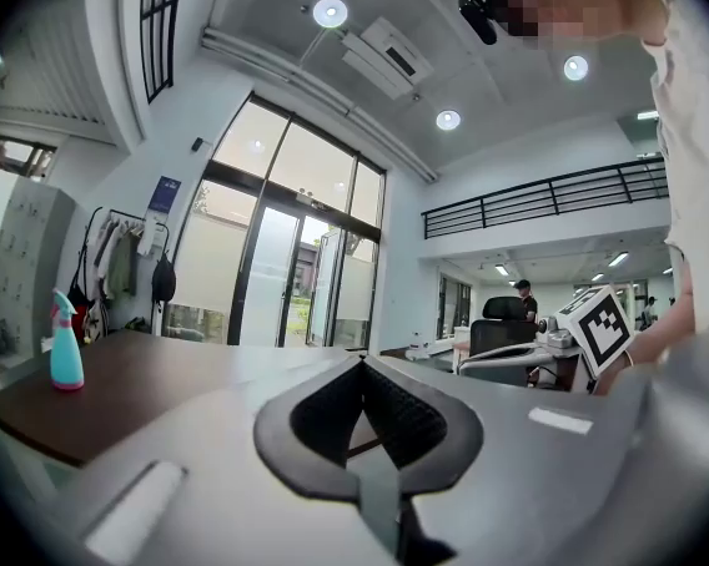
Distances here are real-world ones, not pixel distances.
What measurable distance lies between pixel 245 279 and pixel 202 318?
31.07 inches

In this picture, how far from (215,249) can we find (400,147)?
4.28 metres

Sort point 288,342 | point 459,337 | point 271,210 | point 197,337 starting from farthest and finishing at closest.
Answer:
point 459,337 > point 288,342 > point 271,210 > point 197,337

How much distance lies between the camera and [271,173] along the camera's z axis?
2.65 m

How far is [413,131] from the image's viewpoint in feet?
12.63

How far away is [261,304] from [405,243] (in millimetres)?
3224

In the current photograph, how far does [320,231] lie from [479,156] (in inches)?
171.90

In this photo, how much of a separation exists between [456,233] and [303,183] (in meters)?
3.41

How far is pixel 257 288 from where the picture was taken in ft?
8.58

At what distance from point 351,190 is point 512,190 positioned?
3439mm

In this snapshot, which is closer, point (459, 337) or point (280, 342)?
point (280, 342)

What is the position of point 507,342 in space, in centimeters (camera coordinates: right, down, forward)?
(109.1, 45.2, 111.5)

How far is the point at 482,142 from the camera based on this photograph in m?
3.33

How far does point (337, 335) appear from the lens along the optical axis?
343.6cm

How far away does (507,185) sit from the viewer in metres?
3.04

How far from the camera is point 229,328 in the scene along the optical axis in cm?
235.1

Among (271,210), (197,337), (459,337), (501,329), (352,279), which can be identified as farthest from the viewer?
(459,337)

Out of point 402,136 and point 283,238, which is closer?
point 283,238

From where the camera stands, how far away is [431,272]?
4912 mm

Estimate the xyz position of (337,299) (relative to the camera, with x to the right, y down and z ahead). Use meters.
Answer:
(-0.300, 0.301, 3.367)

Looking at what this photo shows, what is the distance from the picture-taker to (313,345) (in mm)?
3583

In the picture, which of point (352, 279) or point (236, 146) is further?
point (352, 279)

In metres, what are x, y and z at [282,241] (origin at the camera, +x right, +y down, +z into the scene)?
(-1.131, -0.644, 2.842)
